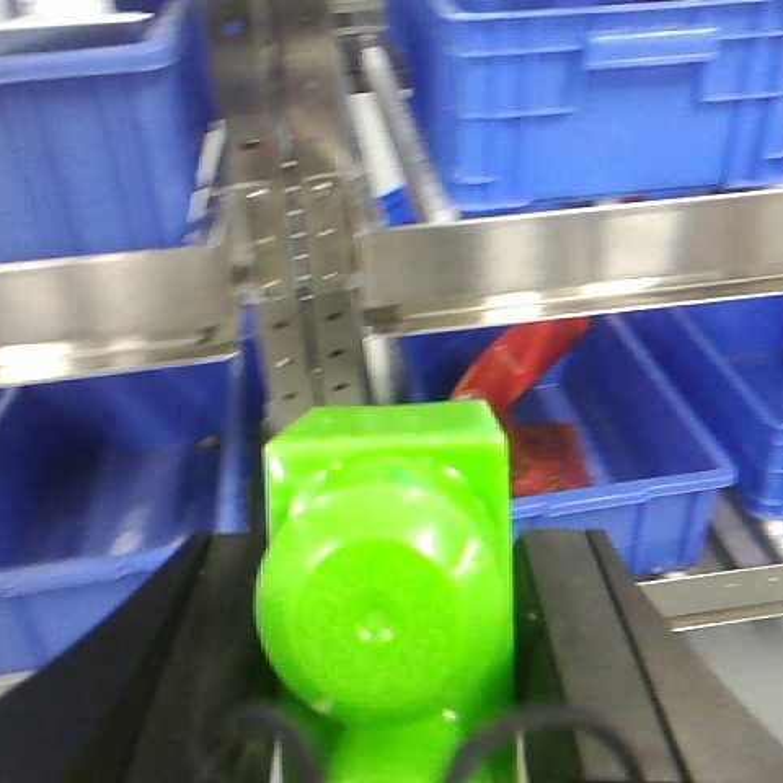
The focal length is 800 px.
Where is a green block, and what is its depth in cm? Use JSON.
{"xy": [384, 491], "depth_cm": 9.8}
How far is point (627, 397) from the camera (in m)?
1.272
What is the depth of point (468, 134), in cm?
69.5
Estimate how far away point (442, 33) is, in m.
0.679
